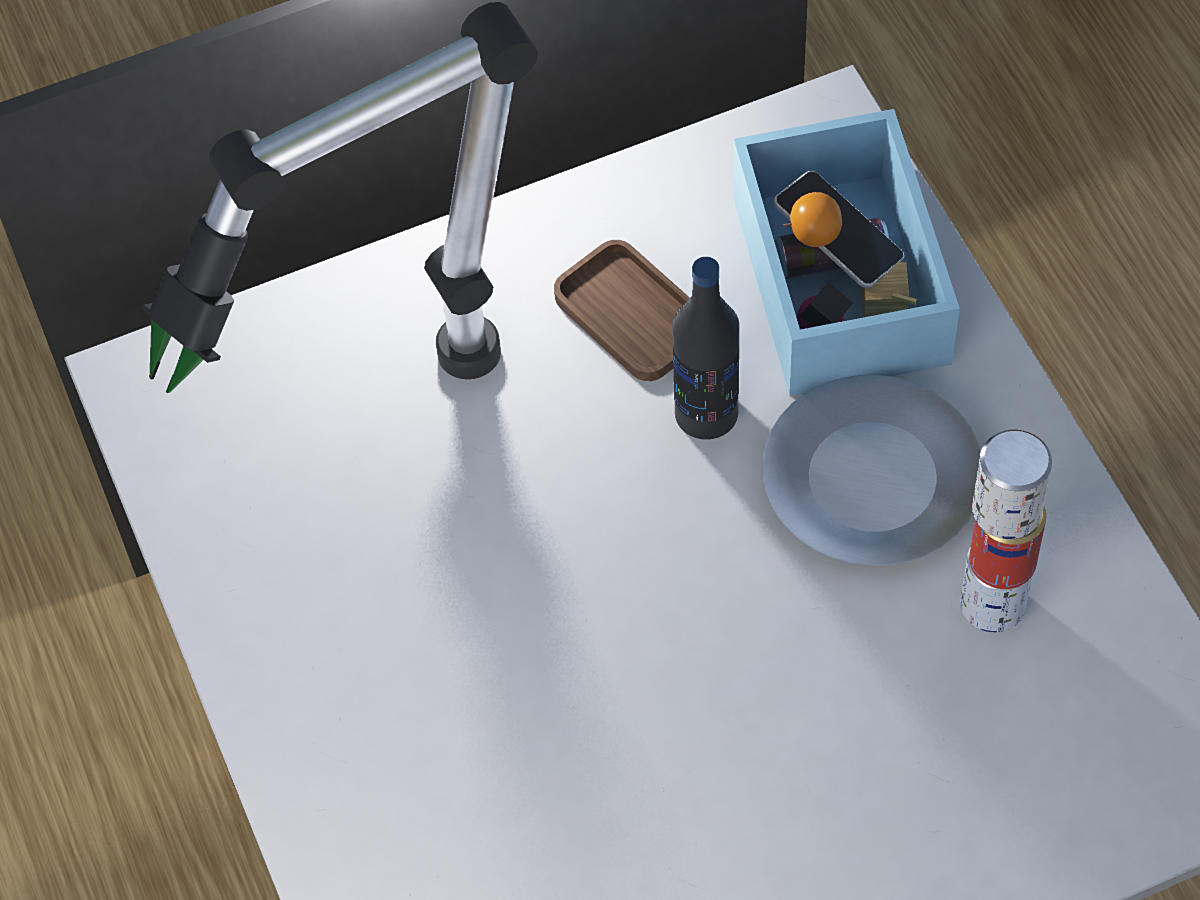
Query: How wide does the hand have to open to take the can @ [1011, 484]?
Result: 0.2 ft
Query: For this image, determine the depth of the phone.
Result: 10.9 ft
